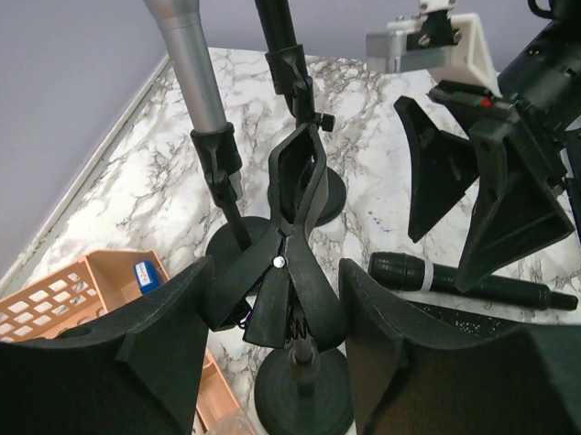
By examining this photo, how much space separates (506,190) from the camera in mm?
210

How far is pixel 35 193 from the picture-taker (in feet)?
1.675

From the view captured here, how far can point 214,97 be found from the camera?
0.333 m

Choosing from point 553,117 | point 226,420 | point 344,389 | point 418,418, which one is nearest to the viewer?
point 418,418

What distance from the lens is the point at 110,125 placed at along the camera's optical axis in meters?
0.635

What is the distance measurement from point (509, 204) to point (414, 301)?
8.28 inches

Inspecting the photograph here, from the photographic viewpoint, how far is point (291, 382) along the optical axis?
0.367 m

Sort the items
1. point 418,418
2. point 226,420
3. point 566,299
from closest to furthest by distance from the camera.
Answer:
point 418,418 < point 226,420 < point 566,299

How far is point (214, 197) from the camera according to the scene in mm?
357

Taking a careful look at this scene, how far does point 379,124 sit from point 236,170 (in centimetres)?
33.7

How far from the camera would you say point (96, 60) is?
1.908 ft

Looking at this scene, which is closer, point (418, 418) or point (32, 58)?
point (418, 418)

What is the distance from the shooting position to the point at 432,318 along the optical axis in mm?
87

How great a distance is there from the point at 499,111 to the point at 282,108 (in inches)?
19.26

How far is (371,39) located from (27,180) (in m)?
0.500

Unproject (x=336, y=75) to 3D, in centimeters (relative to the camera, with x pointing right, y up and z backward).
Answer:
(8.9, 27.3, -69.1)

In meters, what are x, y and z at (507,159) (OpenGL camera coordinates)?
(0.122, 0.032, -0.200)

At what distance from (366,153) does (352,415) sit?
375 millimetres

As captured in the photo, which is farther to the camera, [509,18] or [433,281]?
[509,18]

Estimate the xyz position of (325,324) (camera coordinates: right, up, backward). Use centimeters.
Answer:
(1.1, -3.4, -11.4)

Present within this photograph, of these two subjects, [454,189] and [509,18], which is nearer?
[454,189]

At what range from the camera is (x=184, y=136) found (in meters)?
0.614

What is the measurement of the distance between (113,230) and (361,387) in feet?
1.616
